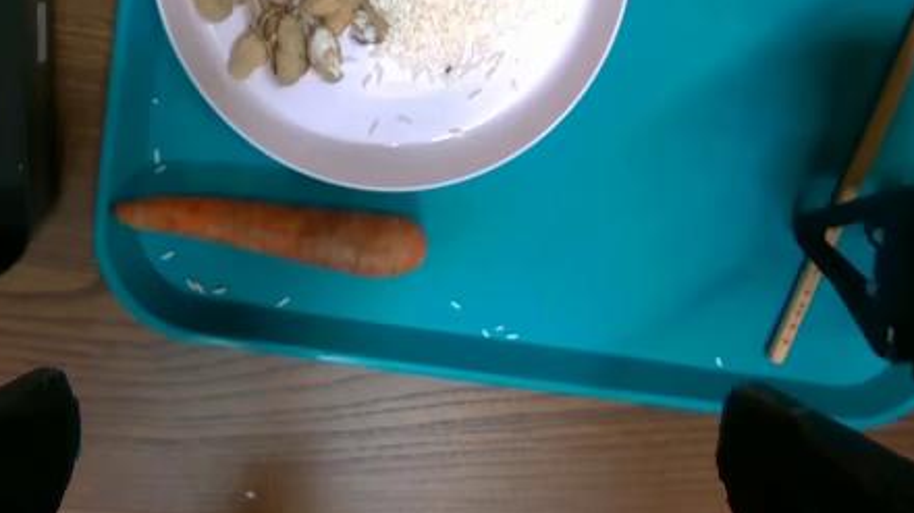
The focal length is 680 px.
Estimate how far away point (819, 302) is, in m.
0.334
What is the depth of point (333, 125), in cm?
28.7
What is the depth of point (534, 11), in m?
0.283
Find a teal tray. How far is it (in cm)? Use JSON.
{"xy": [617, 256], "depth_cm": 31.7}
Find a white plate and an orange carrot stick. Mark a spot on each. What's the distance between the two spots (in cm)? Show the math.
White plate: pixel (395, 136), depth ~ 29.0 cm
Orange carrot stick: pixel (341, 239), depth ~ 27.2 cm
Offset in the image plane ~ 4.8 cm
Depth offset = 29.0 - 27.2 = 1.8 cm
Straight-line distance = sqrt(offset in the image plane**2 + depth offset**2) = sqrt(4.8**2 + 1.8**2) = 5.1 cm
